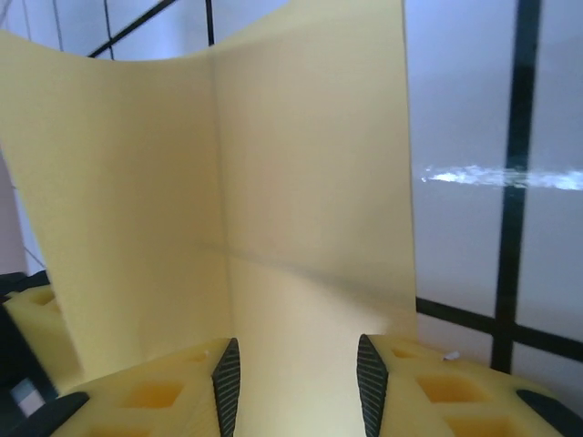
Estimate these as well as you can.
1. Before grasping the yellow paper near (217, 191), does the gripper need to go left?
yes
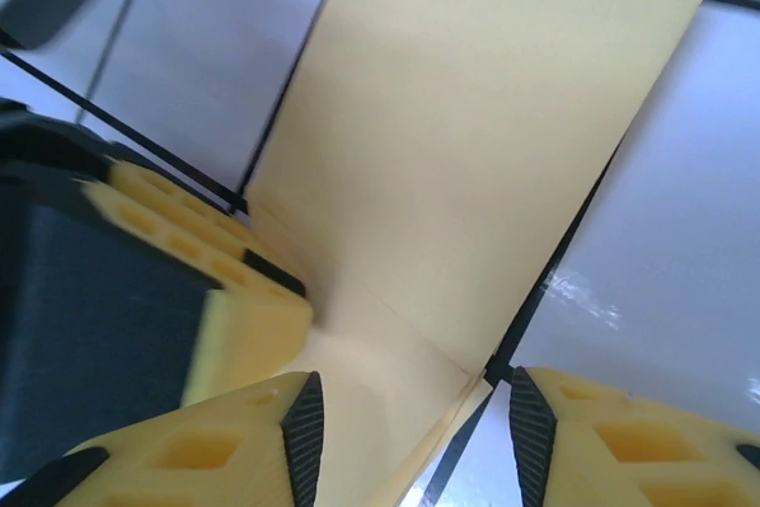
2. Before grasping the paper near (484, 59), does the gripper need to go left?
no
